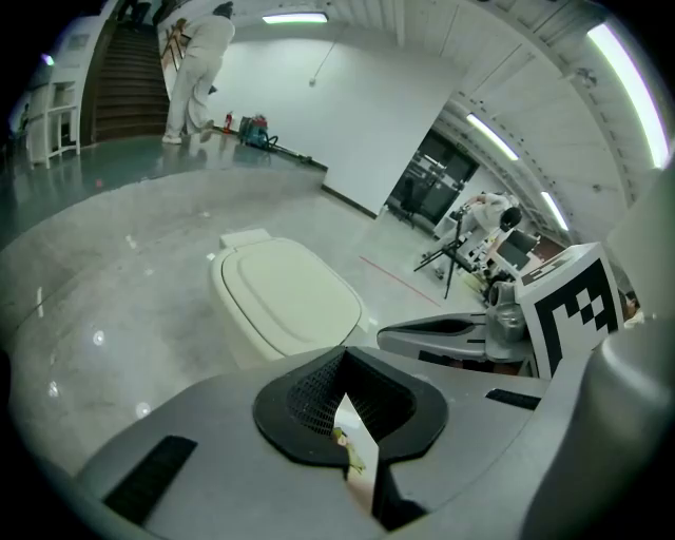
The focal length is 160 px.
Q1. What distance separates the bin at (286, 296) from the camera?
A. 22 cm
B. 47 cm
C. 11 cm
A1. A.

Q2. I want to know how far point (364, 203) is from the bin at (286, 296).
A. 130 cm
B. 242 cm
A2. B.

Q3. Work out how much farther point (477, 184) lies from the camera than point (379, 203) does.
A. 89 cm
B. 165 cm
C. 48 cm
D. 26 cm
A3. A.

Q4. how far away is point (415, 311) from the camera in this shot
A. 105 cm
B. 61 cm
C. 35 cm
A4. A.

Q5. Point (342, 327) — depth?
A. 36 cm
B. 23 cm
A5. B.

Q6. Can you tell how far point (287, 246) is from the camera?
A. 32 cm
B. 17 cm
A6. A.

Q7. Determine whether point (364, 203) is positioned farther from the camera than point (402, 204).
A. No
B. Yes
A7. A.

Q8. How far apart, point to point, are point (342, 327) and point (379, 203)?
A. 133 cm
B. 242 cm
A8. B.

